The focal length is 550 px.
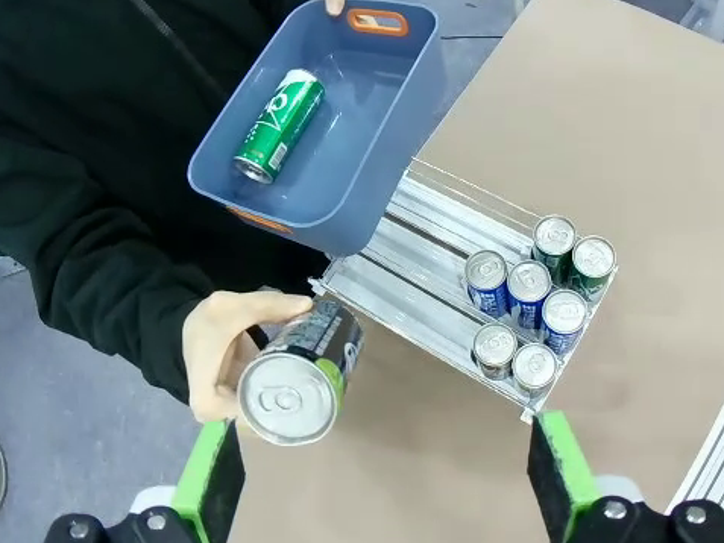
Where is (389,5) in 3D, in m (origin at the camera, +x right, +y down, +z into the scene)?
(0.028, -0.296, 0.559)

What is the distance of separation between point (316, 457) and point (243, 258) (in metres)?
0.31

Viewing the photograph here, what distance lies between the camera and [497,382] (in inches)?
27.81

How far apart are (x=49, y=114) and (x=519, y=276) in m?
0.57

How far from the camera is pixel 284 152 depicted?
599 mm

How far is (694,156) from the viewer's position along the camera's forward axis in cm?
73.4

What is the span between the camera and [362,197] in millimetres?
499

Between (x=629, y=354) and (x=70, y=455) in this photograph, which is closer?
(x=629, y=354)

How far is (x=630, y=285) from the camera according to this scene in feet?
2.31

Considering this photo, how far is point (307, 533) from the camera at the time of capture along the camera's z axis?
0.72 m

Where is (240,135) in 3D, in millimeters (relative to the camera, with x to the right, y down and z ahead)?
(-137, -152, 591)

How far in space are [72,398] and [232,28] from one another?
1851 millimetres

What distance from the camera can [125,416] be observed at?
1.87m

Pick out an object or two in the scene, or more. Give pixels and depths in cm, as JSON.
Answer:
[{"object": "green can", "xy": [278, 125], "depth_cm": 57.8}]

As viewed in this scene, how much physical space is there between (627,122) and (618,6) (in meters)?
0.27

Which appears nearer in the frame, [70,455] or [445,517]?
[445,517]

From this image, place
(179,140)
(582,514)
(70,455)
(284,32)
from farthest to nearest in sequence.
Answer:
1. (70,455)
2. (179,140)
3. (284,32)
4. (582,514)

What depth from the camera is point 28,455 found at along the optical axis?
192.6 cm
